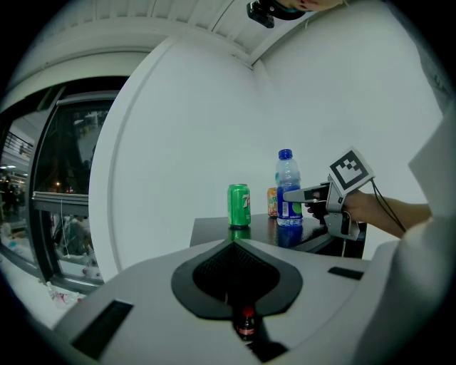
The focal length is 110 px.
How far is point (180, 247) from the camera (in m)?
0.404
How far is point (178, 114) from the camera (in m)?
0.475
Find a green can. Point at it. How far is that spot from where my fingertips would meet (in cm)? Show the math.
Where the fingertips would meet: pixel (237, 232), depth ≈ 11.0 cm
Green can: pixel (239, 206), depth ≈ 27.3 cm
Forward = object depth − fingertip depth = 27.3 − 11.0 = 16.3 cm
Right of the fingertips ≈ 1.6 cm
Down from the fingertips ≈ 0.8 cm
Total distance = √(forward² + right² + down²) = √(16.3² + 1.6² + 0.8²) = 16.4 cm
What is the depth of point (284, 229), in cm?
22.3
